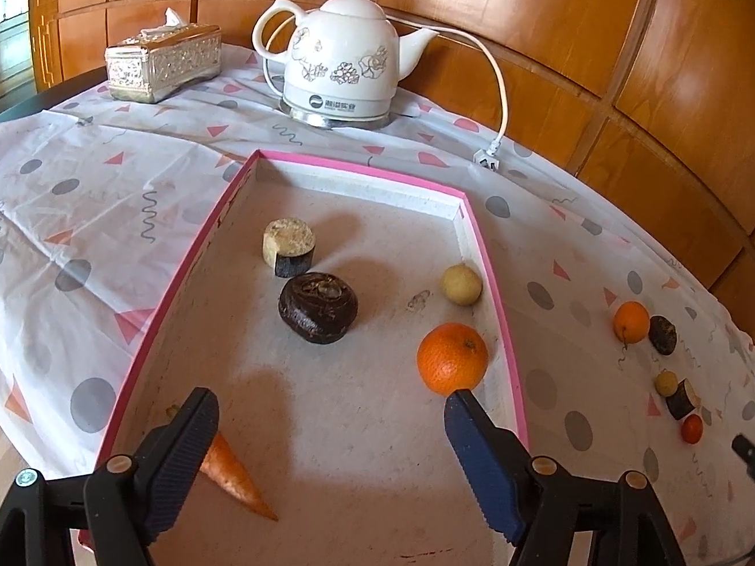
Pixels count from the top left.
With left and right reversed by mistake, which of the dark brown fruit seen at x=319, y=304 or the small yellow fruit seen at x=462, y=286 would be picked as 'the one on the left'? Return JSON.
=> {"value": "the small yellow fruit"}
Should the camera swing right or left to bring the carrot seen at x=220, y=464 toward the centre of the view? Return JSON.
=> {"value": "left"}
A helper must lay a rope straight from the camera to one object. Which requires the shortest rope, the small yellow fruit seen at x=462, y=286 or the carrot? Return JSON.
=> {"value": "the carrot"}
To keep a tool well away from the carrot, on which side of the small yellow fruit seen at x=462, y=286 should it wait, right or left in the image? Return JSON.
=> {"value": "right"}
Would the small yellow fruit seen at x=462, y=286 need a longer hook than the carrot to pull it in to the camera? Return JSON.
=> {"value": "yes"}
